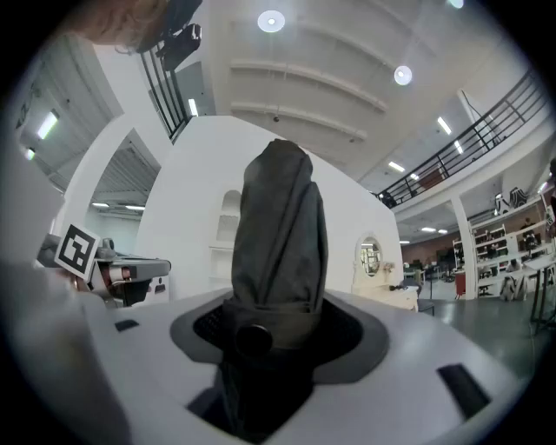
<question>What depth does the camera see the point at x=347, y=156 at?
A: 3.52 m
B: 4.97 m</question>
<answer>B</answer>
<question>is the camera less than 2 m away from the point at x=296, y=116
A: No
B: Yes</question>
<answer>A</answer>
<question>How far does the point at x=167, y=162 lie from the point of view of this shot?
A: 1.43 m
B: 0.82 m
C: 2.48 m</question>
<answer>A</answer>
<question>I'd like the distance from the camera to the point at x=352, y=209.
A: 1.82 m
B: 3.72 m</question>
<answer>A</answer>
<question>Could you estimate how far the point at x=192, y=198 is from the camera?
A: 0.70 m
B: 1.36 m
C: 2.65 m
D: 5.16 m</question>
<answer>B</answer>
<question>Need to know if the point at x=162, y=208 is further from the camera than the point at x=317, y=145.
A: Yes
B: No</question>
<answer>B</answer>
